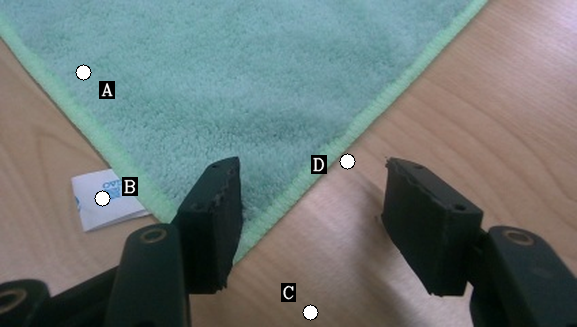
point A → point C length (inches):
5
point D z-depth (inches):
5
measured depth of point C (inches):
4
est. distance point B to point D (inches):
4
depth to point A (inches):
5
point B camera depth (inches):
4
